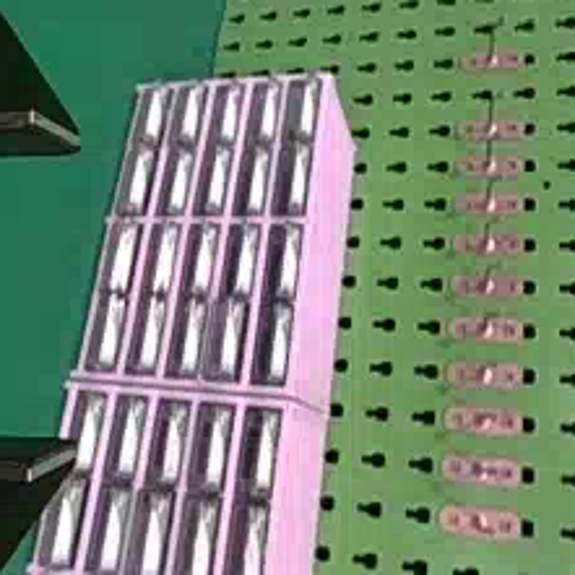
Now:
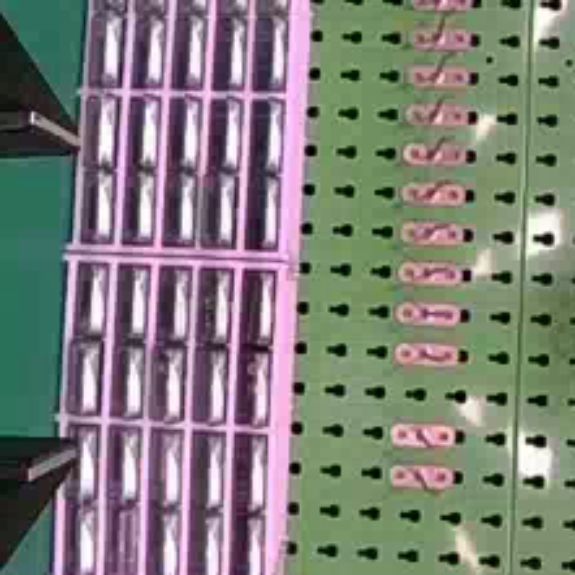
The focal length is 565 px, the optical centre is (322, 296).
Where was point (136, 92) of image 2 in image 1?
[158, 219]
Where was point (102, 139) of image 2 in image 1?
[119, 264]
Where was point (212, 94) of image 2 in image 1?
[230, 220]
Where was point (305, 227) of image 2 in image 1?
[341, 364]
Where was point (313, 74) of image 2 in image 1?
[355, 204]
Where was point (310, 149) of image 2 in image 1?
[349, 280]
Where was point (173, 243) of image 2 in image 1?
[174, 374]
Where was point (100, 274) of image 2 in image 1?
[97, 404]
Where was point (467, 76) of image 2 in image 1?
[521, 202]
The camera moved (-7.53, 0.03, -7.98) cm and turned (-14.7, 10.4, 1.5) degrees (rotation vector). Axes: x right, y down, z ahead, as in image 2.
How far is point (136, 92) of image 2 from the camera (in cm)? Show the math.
In image 1: (158, 219)
Lens distortion: small
Corrected for the turn = (158, 219) rotated by (14.7, -10.4, -1.5) degrees = (17, 56)
Shift in x = 17 - 136 = -119 px
Pixels from centre = 17 - 322 = -305 px
Depth = (focal length * move right - pixels from centre * move ahead) / shift = (565 * (-7.53) - (-305) * (-7.98)) / (-119) = (-4254.45 - 2433.9) / (-119) = -6688.35 / (-119) = 56.2 cm
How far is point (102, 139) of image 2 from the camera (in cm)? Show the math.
In image 1: (119, 264)
Lens distortion: small
Corrected for the turn = (119, 264) rotated by (14.7, -10.4, -1.5) degrees = (-24, 110)
Shift in x = -24 - 102 = -126 px
Pixels from centre = -24 - 322 = -346 px
Depth = (focal length * move right - pixels from centre * move ahead) / shift = (565 * (-7.53) - (-346) * (-7.98)) / (-126) = (-4254.45 - 2761.08) / (-126) = -7015.53 / (-126) = 55.7 cm
